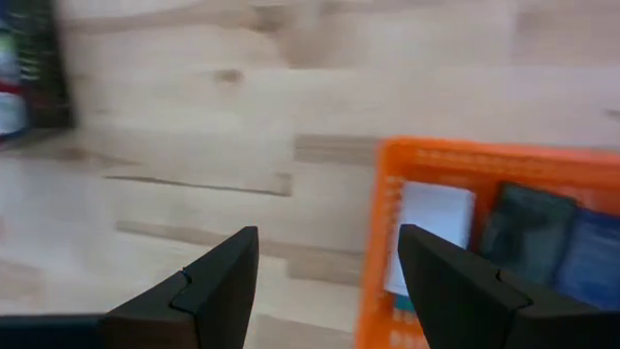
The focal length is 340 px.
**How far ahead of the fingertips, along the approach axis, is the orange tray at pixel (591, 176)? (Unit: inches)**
Approximately 2.6 inches.

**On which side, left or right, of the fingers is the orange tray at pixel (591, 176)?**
Right.

